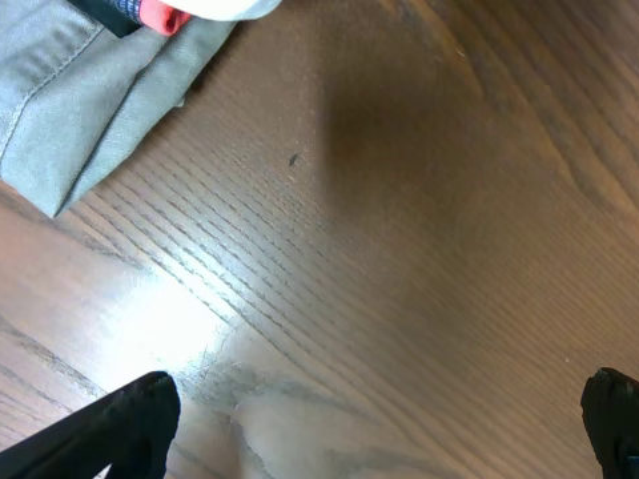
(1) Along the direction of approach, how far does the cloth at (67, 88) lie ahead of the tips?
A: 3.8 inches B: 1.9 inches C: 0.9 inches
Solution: A: 3.8 inches
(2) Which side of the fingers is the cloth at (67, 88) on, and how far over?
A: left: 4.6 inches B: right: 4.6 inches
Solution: A: left: 4.6 inches
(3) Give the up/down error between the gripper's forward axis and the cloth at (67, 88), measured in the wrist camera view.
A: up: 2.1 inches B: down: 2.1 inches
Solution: A: up: 2.1 inches
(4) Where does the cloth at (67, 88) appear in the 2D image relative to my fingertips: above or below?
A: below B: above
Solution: B: above
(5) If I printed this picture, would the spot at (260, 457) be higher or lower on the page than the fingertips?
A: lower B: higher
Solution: A: lower
